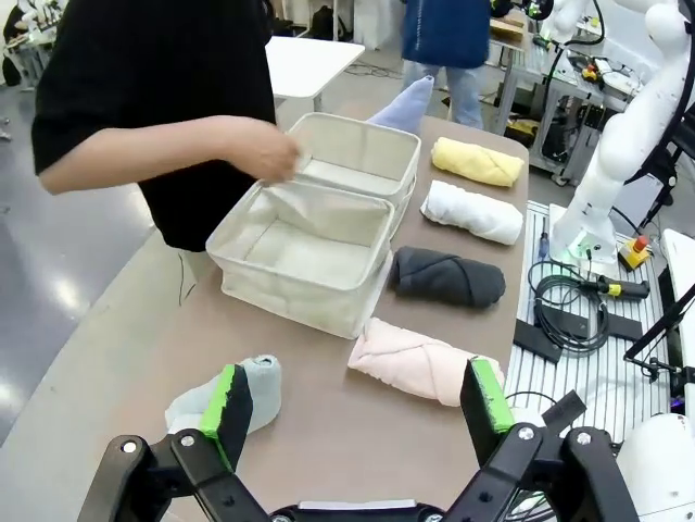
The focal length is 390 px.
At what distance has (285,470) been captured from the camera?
0.523 m

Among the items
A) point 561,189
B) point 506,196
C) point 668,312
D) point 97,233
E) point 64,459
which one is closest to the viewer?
point 668,312

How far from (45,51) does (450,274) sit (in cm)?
520.0

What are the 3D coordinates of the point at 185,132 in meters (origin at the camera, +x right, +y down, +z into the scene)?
(-0.227, -0.188, 0.499)

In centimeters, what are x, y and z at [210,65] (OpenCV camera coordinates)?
(-23.8, -34.9, 59.6)

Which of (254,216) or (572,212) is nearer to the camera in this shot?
(254,216)

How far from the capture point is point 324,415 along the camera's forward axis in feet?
1.902

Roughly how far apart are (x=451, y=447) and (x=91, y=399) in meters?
1.555

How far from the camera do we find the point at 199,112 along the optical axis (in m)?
0.634

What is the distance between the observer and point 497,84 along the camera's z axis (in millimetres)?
3403

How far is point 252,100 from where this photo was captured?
718mm

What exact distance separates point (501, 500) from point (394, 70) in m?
4.267

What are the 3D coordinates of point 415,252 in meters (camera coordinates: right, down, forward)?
(0.124, -0.024, 0.696)

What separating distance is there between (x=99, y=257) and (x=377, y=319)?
1942mm

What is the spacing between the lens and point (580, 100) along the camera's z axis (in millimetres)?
2208

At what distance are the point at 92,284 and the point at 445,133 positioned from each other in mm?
1865

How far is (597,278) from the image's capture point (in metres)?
0.902

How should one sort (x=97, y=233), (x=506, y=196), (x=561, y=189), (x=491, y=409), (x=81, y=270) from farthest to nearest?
(x=561, y=189), (x=97, y=233), (x=81, y=270), (x=506, y=196), (x=491, y=409)

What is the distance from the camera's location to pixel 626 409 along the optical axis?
70.5 centimetres

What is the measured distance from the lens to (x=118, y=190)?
2.288m

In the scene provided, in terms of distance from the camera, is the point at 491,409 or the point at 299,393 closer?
the point at 491,409

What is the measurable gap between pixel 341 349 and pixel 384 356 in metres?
0.103

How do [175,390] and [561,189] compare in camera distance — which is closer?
[175,390]
